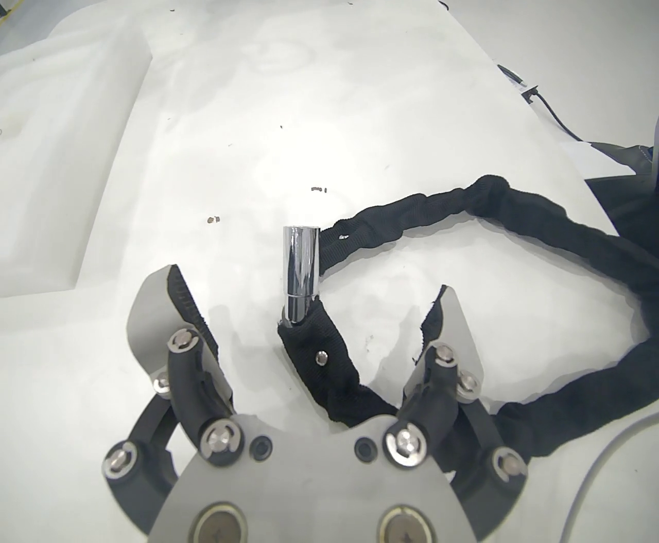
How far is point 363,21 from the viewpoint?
0.276m

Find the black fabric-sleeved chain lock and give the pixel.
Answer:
[463,205]

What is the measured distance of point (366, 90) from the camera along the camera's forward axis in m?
0.226

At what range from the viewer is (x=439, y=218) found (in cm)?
16.0

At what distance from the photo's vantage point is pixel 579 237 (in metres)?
0.138

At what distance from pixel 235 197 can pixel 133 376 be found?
13.6 cm

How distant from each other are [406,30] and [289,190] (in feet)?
0.868

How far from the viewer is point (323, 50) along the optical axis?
10.03 inches

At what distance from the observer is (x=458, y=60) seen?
239 mm

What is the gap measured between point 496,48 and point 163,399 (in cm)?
202.9

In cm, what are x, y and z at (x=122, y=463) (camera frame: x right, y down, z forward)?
(-5.3, 5.1, 6.3)

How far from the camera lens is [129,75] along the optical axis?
235 mm

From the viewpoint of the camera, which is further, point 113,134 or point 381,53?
point 381,53

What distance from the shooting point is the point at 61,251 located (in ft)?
0.518

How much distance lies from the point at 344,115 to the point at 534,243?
18.0 cm

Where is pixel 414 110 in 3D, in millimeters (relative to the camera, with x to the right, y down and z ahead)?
(88, -147, 212)

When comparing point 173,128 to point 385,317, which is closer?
point 385,317

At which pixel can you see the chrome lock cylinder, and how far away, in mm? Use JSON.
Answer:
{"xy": [302, 268], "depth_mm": 120}

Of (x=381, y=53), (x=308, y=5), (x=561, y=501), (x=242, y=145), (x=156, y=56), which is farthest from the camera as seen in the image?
(x=308, y=5)
